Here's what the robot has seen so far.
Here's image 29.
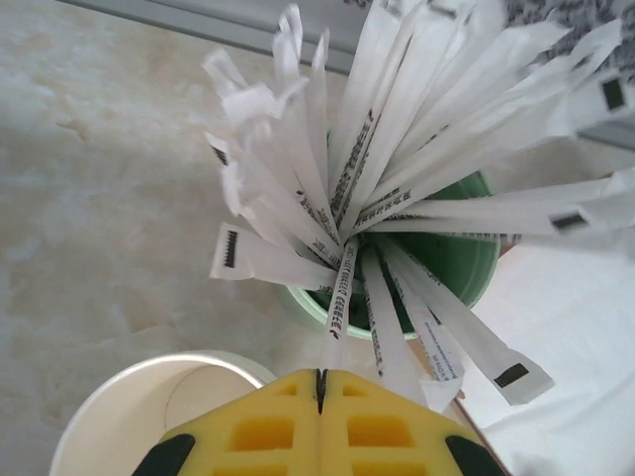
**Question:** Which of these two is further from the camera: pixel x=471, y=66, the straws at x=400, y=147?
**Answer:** The straws at x=400, y=147.

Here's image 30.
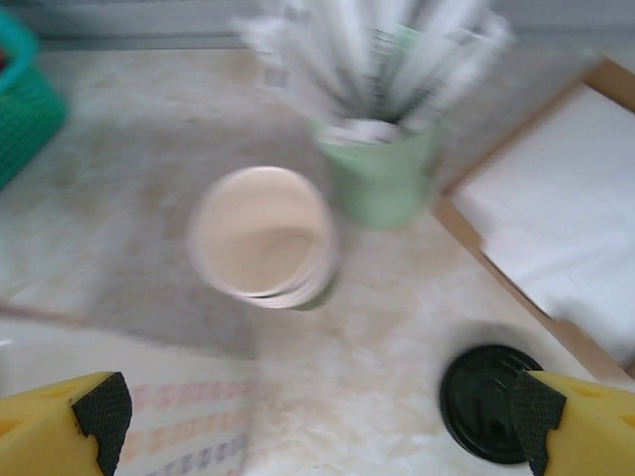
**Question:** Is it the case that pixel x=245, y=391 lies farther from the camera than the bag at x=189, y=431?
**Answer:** Yep.

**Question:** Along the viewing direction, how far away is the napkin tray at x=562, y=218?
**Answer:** Approximately 357 mm.

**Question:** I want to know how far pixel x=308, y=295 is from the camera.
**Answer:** Approximately 280 mm.

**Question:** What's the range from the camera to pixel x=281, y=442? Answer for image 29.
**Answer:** Approximately 71 mm.

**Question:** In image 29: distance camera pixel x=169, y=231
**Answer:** Approximately 319 mm.

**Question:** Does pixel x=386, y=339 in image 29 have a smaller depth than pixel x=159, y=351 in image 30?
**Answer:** Yep.

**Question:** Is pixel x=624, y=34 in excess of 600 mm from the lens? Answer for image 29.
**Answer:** Nope.

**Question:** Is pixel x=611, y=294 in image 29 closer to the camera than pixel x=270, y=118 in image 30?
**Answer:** Yep.

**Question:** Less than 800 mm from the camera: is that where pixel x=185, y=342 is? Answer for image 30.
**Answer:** Yep.

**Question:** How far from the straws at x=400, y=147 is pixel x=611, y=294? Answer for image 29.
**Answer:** Approximately 294 mm.

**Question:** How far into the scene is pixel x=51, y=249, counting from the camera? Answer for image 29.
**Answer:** Approximately 305 mm.

